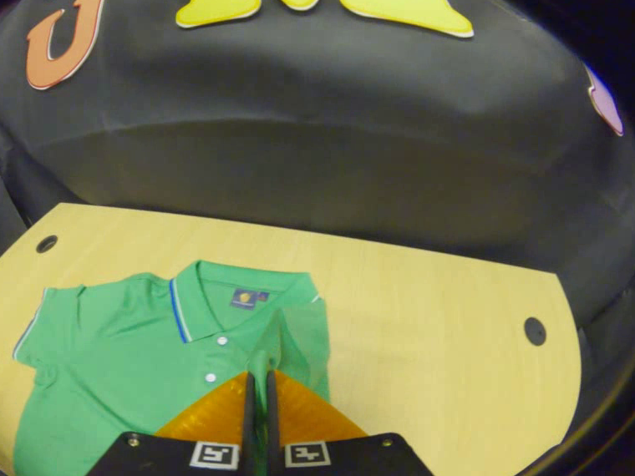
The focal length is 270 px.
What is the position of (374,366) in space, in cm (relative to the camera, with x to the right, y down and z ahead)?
(6.5, 14.4, 24.1)

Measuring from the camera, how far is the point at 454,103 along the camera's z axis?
0.780 feet

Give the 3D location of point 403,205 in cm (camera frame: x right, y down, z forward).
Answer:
(11.9, -5.1, 35.5)

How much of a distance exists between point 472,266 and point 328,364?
29.3 centimetres

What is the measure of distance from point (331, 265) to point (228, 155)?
0.22 meters

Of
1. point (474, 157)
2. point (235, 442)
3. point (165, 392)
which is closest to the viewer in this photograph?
point (235, 442)

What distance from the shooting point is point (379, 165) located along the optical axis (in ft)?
1.04

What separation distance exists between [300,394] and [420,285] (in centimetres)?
27.8

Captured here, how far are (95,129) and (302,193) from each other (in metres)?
0.37

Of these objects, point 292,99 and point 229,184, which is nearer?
point 292,99

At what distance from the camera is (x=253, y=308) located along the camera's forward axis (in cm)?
28.3

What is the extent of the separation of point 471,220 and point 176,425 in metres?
0.41

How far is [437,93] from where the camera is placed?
235 mm

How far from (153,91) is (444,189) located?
415 millimetres

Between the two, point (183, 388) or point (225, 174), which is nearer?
point (183, 388)

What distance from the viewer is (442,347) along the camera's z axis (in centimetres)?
26.3

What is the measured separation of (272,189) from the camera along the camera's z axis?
366mm

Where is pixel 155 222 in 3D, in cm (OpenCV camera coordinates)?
(-26.8, -3.4, 39.1)

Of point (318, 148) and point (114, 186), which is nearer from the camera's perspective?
point (318, 148)

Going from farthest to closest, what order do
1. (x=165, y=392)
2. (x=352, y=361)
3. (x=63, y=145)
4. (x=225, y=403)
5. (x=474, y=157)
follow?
1. (x=63, y=145)
2. (x=474, y=157)
3. (x=352, y=361)
4. (x=165, y=392)
5. (x=225, y=403)

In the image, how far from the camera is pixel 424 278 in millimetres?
352

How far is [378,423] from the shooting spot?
18.9 cm

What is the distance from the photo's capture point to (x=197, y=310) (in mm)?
268
